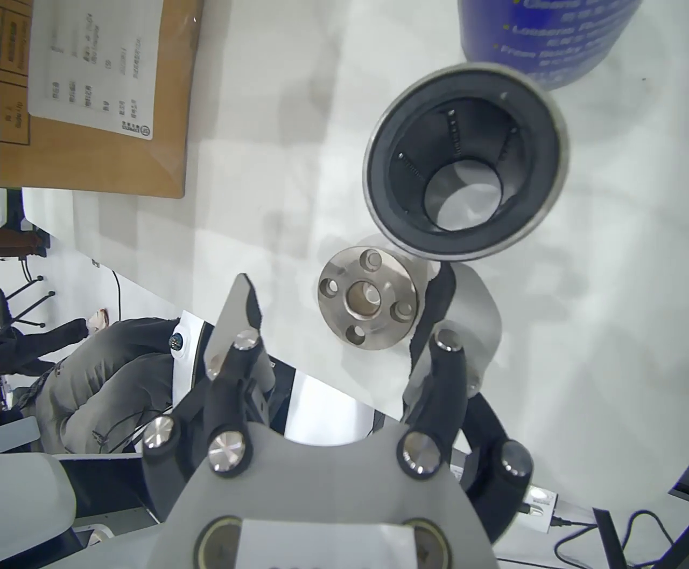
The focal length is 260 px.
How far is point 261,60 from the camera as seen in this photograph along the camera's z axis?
172mm

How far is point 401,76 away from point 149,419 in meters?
0.982

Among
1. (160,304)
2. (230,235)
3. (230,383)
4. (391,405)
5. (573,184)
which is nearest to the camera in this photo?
(230,383)

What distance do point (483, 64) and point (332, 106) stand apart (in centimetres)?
11.3

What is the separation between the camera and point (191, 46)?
19.5cm

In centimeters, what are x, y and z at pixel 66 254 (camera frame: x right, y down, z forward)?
(-214.2, -17.8, 194.2)

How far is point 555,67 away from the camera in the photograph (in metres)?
0.085

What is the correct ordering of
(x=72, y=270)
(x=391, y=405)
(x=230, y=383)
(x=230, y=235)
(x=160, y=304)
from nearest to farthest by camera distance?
(x=230, y=383) < (x=391, y=405) < (x=230, y=235) < (x=160, y=304) < (x=72, y=270)

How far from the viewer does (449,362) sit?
0.251 ft

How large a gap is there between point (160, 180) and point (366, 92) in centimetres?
17.7

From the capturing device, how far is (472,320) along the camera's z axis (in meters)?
0.086

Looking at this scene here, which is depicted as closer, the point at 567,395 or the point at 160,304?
the point at 567,395

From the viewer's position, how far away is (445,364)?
0.250ft

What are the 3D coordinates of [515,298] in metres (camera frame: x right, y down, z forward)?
(0.089, 0.011, 0.122)

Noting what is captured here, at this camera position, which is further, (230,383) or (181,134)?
(181,134)

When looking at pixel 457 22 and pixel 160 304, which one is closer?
pixel 457 22

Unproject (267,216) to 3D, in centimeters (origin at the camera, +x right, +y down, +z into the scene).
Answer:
(-5.0, -4.4, 18.9)

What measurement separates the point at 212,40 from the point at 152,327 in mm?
852

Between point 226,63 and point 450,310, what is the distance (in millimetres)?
234

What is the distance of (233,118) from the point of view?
0.628ft

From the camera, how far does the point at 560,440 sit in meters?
0.120

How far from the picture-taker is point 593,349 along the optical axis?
109mm

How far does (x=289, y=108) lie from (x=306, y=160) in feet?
0.121
